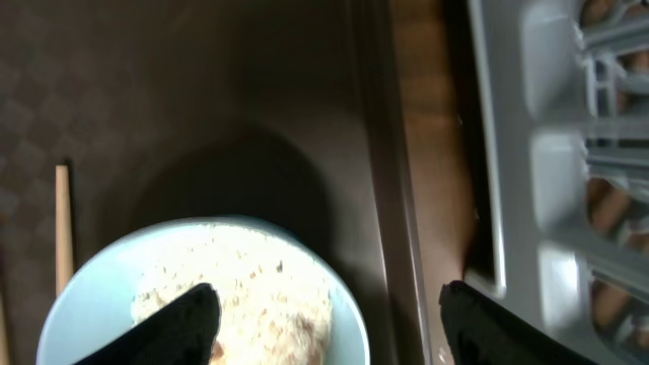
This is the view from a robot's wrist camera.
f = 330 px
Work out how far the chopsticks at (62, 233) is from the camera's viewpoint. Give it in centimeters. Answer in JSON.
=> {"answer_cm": 15.4}
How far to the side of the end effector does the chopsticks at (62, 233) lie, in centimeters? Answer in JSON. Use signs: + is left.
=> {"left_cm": 12.4}
